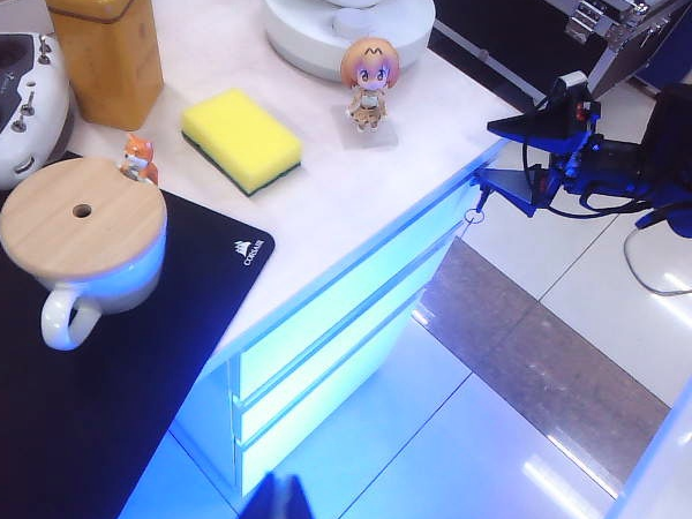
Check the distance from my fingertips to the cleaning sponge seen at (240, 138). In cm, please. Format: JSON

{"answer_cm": 43.0}

